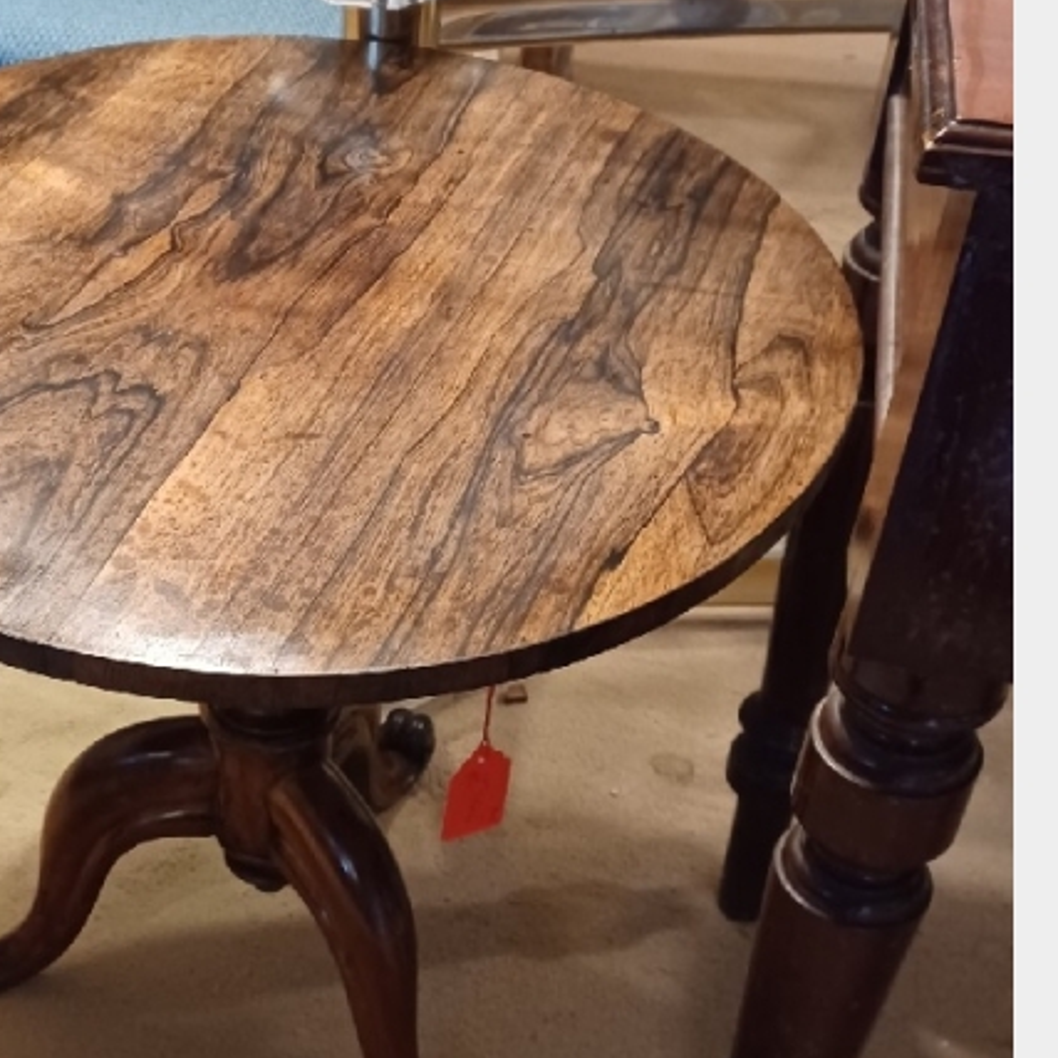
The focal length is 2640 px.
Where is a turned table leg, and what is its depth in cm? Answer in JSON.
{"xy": [806, 593], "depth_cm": 149.2}
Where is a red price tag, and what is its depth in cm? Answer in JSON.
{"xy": [479, 786], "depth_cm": 135.3}
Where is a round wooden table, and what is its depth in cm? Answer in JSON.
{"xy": [268, 437], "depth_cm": 115.4}
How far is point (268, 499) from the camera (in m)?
1.123
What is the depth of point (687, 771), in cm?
176.0
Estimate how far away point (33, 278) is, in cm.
124.6
